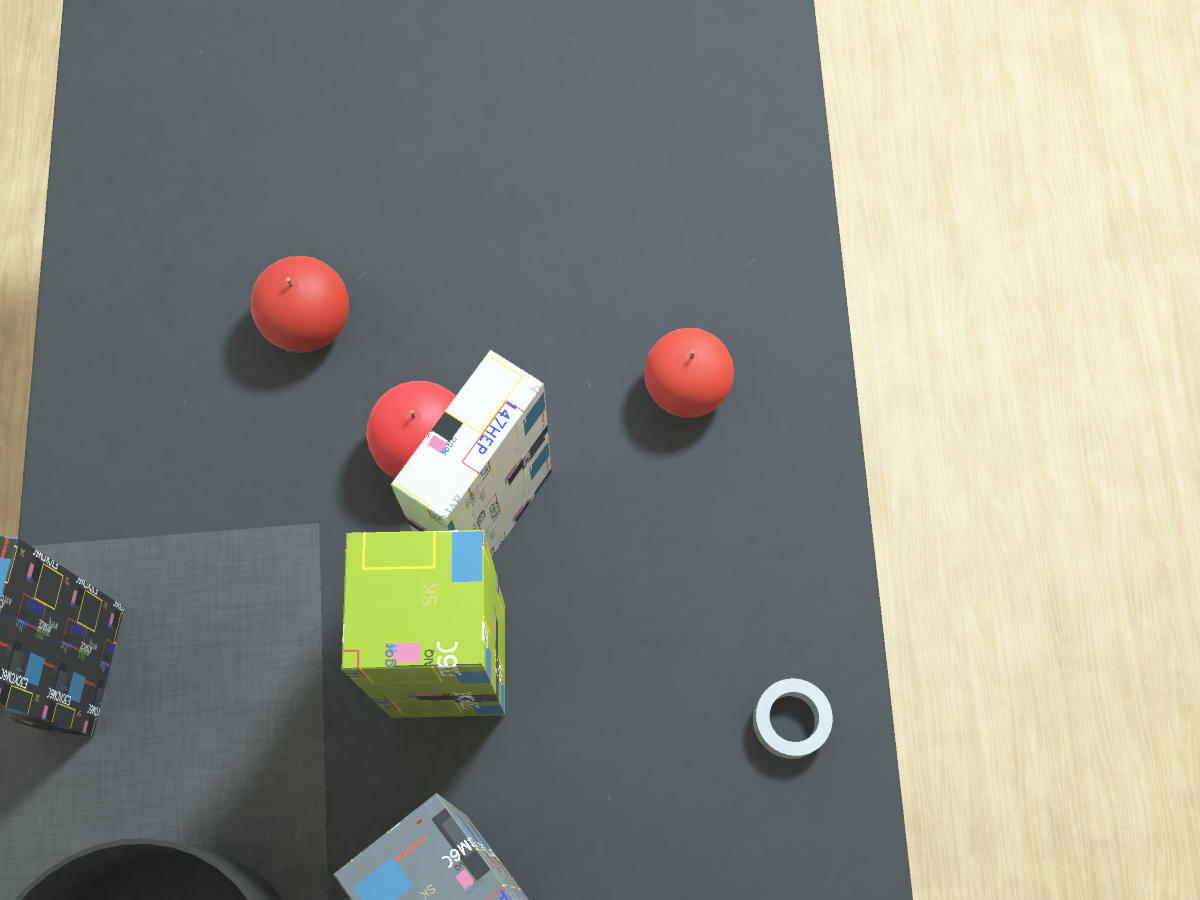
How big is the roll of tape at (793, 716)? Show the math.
True span: about 5.1 cm
Opposite edges: (764, 746), (820, 690)
Span in the image = sqrt((820 - 764)^2 + (746 - 690)^2) = 79 px
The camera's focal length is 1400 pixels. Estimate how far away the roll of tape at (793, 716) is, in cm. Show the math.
Depth = focal length * true span / span in the image = 1400 * 5.1 / 79 = 90.4 cm
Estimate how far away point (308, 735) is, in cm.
91.3
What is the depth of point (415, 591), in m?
0.743
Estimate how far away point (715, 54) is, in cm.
107.5
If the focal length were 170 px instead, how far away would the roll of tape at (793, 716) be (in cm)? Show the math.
Depth = focal length * true span / span in the image = 170 * 5.1 / 79 = 11.0 cm
